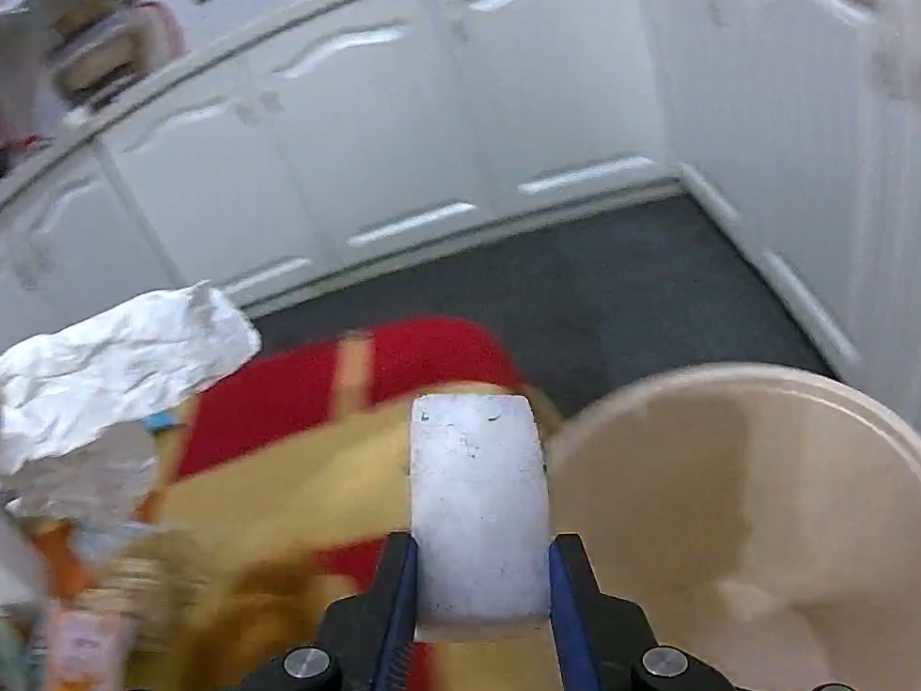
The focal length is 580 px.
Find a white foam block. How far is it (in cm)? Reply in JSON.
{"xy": [478, 500], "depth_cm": 12.5}
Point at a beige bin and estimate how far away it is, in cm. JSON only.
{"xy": [787, 534], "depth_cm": 40.2}
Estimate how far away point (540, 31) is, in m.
1.090
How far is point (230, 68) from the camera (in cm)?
109.2
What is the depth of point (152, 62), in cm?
145.2
